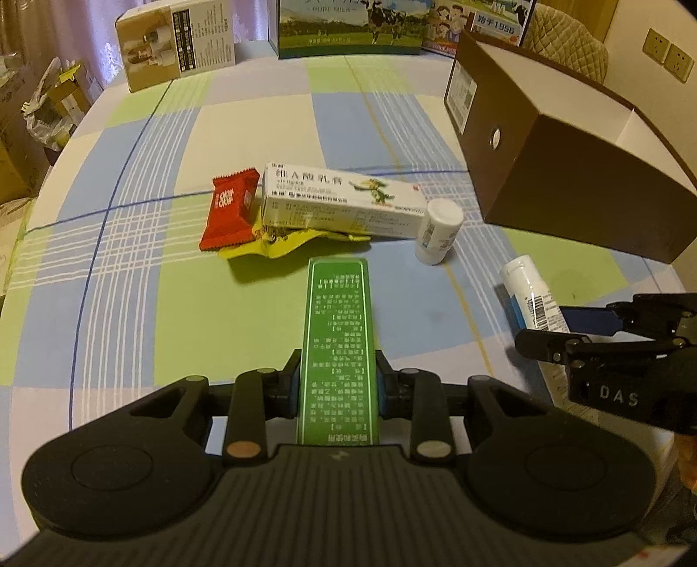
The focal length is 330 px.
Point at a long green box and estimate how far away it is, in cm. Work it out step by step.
Position in the image: (338, 331)
Opposite edges: (302, 351), (375, 352)
Apparent size = √((375 - 302)² + (352 - 351)²) = 73 px
Real size ≈ 3.0 cm
Depth = focal length · real size / apparent size = 330 · 3.0 / 73 = 13.6 cm
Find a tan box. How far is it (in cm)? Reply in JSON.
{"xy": [174, 43], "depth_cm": 34.9}
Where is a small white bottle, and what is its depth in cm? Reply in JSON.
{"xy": [435, 230], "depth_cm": 21.3}
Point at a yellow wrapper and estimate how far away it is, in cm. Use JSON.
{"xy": [279, 244], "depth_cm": 21.9}
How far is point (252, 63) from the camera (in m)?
0.436
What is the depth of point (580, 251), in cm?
26.9
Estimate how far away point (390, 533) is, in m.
0.039
